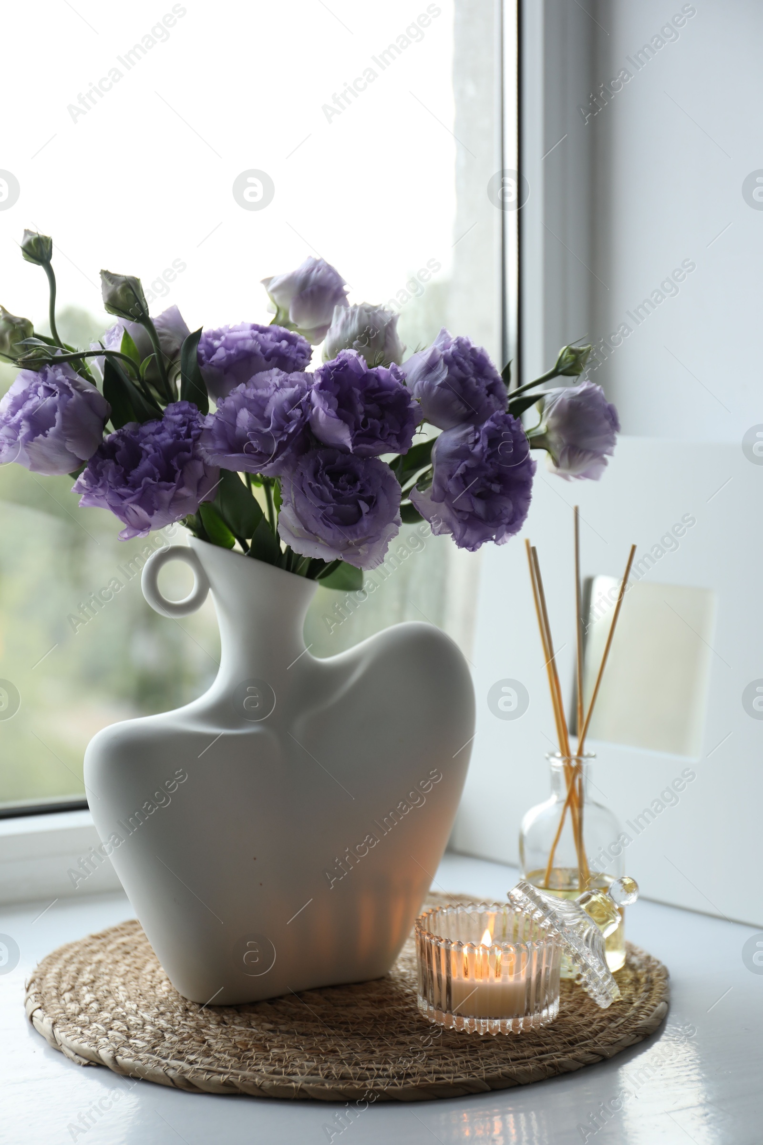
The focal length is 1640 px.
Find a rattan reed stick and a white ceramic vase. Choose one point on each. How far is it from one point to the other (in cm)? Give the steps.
Rattan reed stick: at (605, 653), depth ~ 103.0 cm
White ceramic vase: at (284, 793), depth ~ 93.7 cm
Gap across the image ~ 21.0 cm
Depth gap = 103.0 - 93.7 = 9.3 cm
Straight-line distance = sqrt(gap across the image**2 + depth gap**2) = sqrt(21.0**2 + 9.3**2) = 23.0 cm
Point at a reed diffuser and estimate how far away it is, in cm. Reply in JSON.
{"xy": [571, 808], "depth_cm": 102.8}
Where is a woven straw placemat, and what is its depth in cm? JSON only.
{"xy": [314, 1028], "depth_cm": 91.4}
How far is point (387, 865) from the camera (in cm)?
96.8
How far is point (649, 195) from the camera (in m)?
1.31
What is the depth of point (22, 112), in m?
1.19
